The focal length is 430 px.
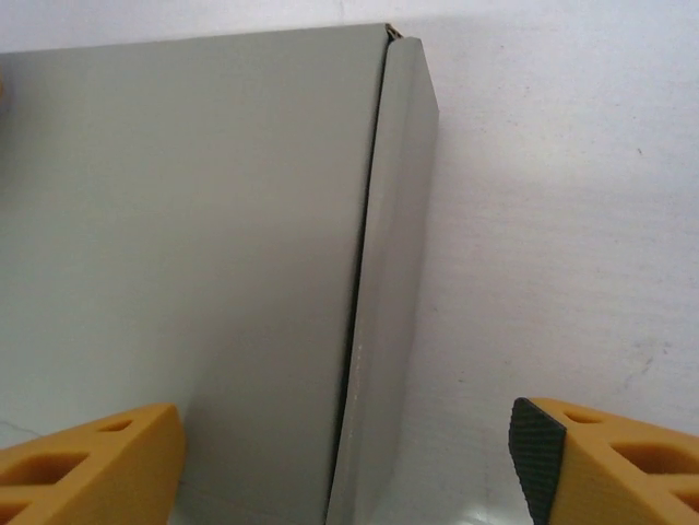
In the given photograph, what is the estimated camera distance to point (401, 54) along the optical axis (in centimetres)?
8.3

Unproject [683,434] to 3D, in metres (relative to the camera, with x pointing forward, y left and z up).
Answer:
(0.072, -0.057, -0.030)

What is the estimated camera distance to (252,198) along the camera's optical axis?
9.1cm

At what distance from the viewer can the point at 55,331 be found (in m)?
0.110

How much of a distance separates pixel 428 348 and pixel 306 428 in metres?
0.044

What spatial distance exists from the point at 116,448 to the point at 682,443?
9.5 cm

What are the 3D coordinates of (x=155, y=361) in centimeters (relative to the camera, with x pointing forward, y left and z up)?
(9.8, 4.5, -2.3)

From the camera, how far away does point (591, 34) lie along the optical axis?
0.356ft

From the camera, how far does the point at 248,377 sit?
3.53 inches

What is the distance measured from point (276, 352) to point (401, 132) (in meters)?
0.051

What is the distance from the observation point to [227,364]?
9.2 cm

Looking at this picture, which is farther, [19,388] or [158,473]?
[19,388]

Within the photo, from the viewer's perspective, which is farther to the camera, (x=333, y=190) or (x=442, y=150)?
(x=442, y=150)

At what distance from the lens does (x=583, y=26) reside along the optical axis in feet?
0.359

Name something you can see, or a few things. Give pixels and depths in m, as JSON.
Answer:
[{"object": "paper box", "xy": [186, 252], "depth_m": 0.097}, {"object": "narrow side panel", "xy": [395, 272], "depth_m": 0.093}]

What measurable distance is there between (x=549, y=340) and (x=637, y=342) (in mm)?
19

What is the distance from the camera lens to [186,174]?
9.8cm

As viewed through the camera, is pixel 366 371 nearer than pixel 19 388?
Yes
